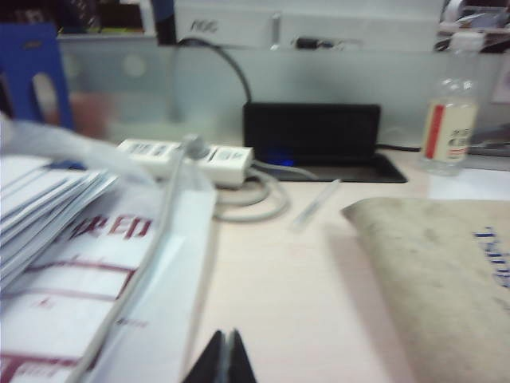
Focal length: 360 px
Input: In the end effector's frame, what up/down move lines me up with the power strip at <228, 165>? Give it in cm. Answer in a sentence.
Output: The up/down move of the end effector in its own frame that lines it up with the power strip at <228, 165> is 12 centimetres down.
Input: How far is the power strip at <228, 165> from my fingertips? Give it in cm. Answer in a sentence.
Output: The gap from the gripper tips to the power strip at <228, 165> is around 40 centimetres.
